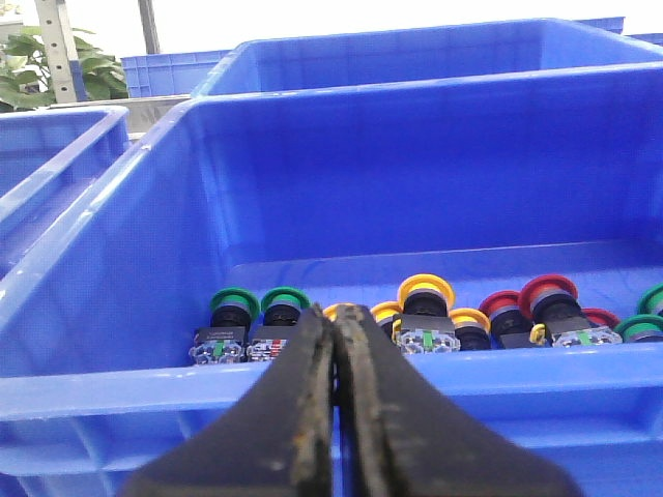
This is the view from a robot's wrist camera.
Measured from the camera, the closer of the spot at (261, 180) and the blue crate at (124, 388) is the blue crate at (124, 388).
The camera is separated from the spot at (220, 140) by 421 mm.
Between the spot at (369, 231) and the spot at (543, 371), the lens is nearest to the spot at (543, 371).
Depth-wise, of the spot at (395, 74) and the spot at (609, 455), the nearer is the spot at (609, 455).
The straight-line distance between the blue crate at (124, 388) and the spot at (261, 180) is 309 mm.
